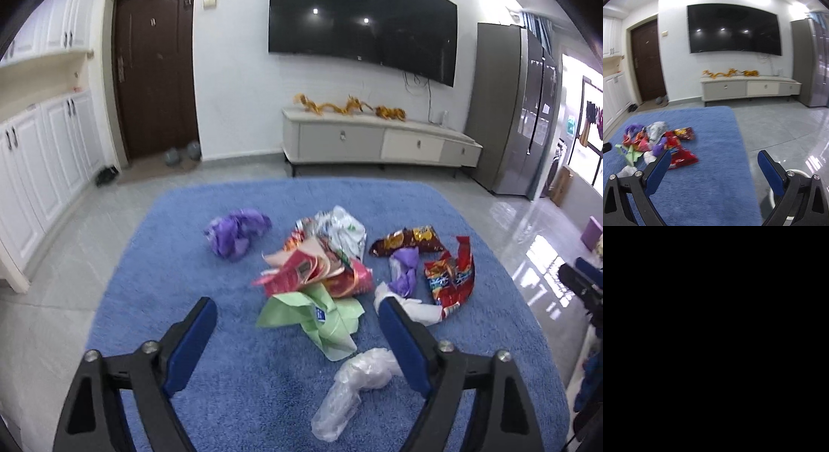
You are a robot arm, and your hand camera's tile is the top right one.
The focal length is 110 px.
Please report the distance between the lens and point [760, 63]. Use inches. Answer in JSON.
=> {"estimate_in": 63.6}
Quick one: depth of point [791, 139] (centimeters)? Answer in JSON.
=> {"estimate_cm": 87.1}
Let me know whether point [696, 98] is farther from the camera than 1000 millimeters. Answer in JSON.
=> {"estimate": true}
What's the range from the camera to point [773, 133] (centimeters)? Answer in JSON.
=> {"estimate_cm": 98.2}
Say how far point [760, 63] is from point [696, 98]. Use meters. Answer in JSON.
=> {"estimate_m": 1.284}
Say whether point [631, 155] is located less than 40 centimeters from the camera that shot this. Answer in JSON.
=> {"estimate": true}
